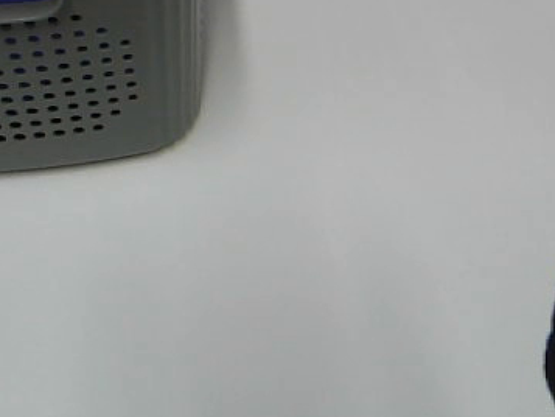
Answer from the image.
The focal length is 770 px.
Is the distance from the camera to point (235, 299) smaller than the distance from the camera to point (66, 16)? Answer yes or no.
No

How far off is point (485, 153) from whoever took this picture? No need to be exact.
Roughly 46 cm

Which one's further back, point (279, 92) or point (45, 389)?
Point (279, 92)

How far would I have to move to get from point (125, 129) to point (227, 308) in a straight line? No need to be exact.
Roughly 11 cm

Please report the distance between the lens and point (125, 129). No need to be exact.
Roughly 42 cm

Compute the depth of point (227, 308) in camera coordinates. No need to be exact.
Roughly 40 cm

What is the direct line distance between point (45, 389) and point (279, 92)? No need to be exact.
Roughly 22 cm

